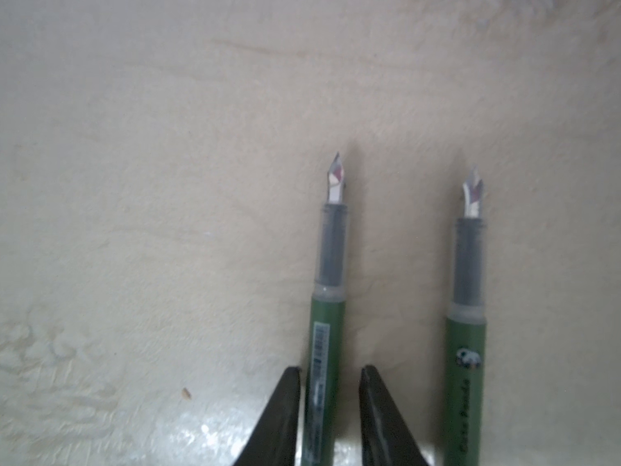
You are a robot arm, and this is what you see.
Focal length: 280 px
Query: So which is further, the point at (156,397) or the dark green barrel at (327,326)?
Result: point at (156,397)
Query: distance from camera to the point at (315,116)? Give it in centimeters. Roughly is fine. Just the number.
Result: 10
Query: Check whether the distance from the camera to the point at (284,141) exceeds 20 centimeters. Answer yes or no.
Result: No
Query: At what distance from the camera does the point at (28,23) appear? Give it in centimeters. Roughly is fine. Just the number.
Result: 13
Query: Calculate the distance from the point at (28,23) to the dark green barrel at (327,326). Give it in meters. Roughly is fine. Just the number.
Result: 0.18
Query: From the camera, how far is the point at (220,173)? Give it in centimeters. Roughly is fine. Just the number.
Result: 11
